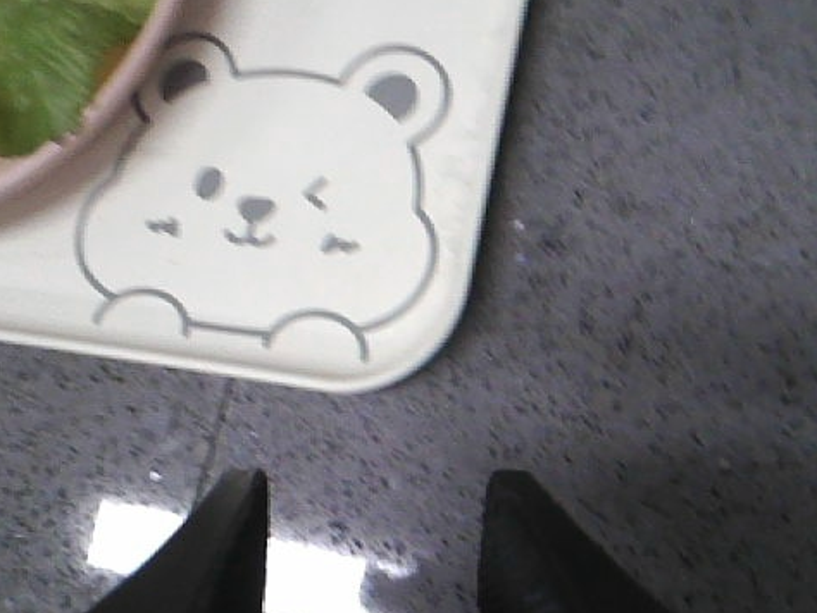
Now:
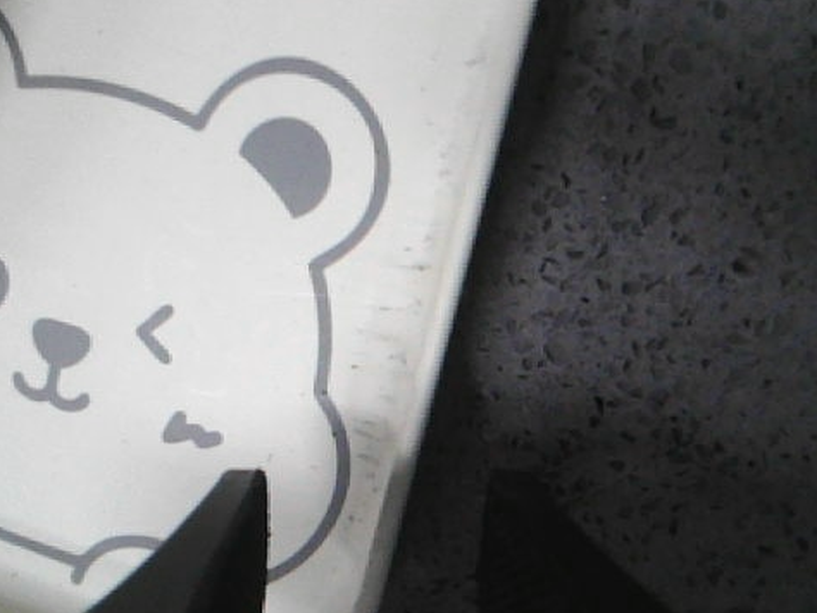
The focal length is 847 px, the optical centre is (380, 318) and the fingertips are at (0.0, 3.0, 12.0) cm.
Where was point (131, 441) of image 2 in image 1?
[302, 257]
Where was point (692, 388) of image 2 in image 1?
[626, 177]
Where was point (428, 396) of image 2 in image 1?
[483, 200]
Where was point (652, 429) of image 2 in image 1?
[607, 202]
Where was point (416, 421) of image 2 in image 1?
[476, 214]
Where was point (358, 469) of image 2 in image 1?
[442, 246]
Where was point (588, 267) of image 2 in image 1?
[564, 128]
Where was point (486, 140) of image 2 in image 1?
[506, 69]
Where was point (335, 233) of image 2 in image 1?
[422, 127]
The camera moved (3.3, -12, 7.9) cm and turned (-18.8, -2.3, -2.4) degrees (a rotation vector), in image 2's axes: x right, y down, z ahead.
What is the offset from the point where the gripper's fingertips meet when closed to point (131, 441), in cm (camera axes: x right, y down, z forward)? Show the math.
In image 1: (302, 257)
Lens distortion: small
Without the rotation = (302, 257) rotated by (18.8, 2.3, 2.4) degrees = (340, -42)
Parallax in y = -42 - 441 = -483 px
Pixels from centre = -42 - 318 = -360 px
Depth = (focal length * move down - pixels from centre * move ahead) / parallax = (847 * (-12) - (-360) * 7.9) / (-483) = (-10164 - (-2844)) / (-483) = -7320 / (-483) = 15.2 cm
Right of the camera = (x - centre x) * depth / focal length = (131 - 380) * 15.2 / 847 = -4.5 cm
Down from the camera = (y - centre y) * depth / focal length = (441 - 318) * 15.2 / 847 = 2.2 cm
From the fingertips = (right, down, depth) - fingertips = (-4.5, 2.2, 15.2) - (0.0, 3.0, 12.0) = (-4.5, -0.8, 3.2) cm
Between the fingers? no
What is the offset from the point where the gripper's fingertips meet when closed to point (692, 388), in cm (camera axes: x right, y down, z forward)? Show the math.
In image 1: (626, 177)
Lens distortion: small
Without the rotation = (626, 177) rotated by (18.8, 2.3, 2.4) degrees = (708, -128)
Parallax in y = -128 - 388 = -516 px
Pixels from centre = -128 - 318 = -446 px
Depth = (focal length * move down - pixels from centre * move ahead) / parallax = (847 * (-12) - (-446) * 7.9) / (-516) = (-10164 - (-3523.4)) / (-516) = -6640.6 / (-516) = 12.9 cm
Right of the camera = (x - centre x) * depth / focal length = (692 - 380) * 12.9 / 847 = 4.8 cm
Down from the camera = (y - centre y) * depth / focal length = (388 - 318) * 12.9 / 847 = 1.1 cm
From the fingertips = (right, down, depth) - fingertips = (4.8, 1.1, 12.9) - (0.0, 3.0, 12.0) = (4.8, -1.9, 0.9) cm
Between the fingers? maybe
